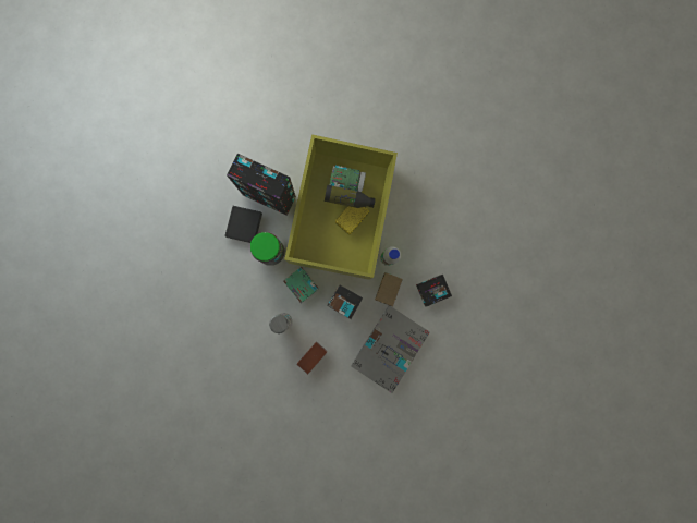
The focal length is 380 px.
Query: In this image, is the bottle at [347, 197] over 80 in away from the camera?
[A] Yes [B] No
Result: [B]
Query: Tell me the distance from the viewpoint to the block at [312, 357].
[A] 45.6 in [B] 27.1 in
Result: [A]
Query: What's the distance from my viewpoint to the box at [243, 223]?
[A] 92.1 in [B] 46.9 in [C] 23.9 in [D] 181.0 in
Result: [B]
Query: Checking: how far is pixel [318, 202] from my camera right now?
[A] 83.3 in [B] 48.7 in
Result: [B]
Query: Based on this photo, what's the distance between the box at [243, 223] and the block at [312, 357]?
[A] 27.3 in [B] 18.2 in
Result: [B]
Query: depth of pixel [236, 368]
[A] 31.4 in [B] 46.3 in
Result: [B]
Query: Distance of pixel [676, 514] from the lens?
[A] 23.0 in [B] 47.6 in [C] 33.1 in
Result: [B]
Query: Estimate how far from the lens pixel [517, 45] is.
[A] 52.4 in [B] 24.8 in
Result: [A]
